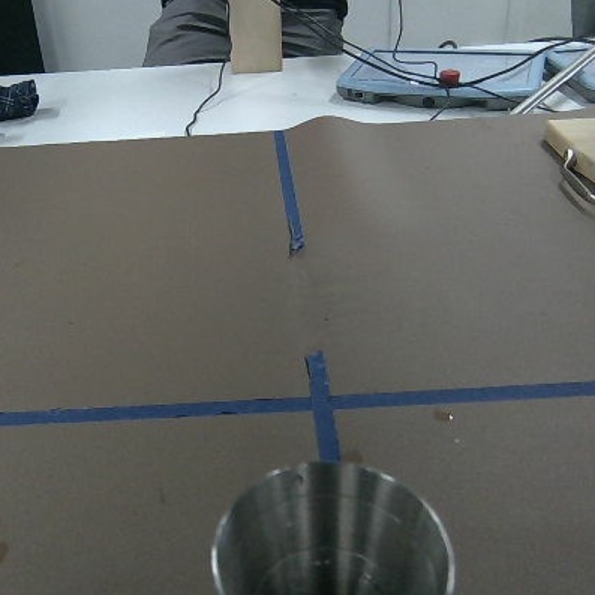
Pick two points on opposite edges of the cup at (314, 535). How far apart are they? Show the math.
Physical size ≈ 4.8 cm
Endpoints: (216, 535), (445, 535)
Size in the image = 445 − 216 = 229 px
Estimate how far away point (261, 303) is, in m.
0.43
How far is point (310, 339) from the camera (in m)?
0.40
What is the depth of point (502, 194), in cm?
54.0
